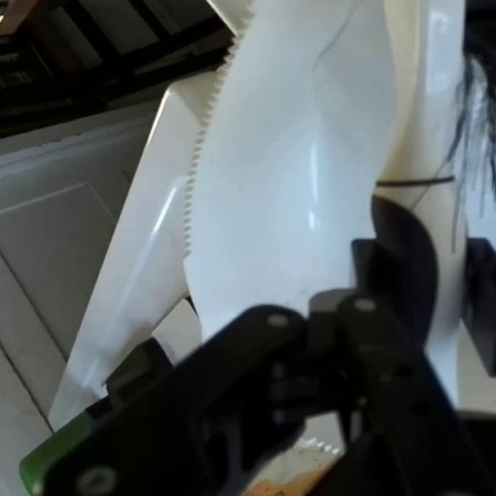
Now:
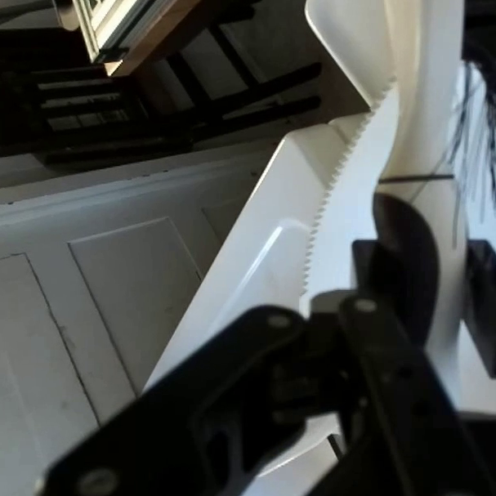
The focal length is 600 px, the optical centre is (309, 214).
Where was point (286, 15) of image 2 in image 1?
out of view
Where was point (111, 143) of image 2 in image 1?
[15, 108]
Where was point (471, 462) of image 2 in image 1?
on the gripper
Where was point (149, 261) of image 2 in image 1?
[71, 229]
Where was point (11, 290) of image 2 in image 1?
out of view
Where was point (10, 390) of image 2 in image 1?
out of view
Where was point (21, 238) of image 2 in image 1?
out of view
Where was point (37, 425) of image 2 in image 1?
out of view
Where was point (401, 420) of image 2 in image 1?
on the gripper
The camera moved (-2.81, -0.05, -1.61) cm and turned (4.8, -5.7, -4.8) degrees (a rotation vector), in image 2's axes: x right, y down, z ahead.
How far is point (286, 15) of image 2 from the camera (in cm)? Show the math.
Same point in image 1: out of view, so can't triangulate
Depth by eye: about 166.1 cm
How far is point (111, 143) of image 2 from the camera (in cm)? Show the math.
Same point in image 1: (15, 108)
Lens distortion: small
Corrected for the turn = (15, 108) rotated by (-4.8, 5.7, 4.8) degrees = (96, 142)
Shift in x = 96 - 111 = -15 px
Pixels from centre = 96 - 309 = -213 px
Depth = (focal length * move right - pixels from centre * move ahead) / shift = (600 * (-2.81) - (-213) * (-1.61)) / (-15) = (-1686 - 342.93) / (-15) = -2028.93 / (-15) = 135.3 cm
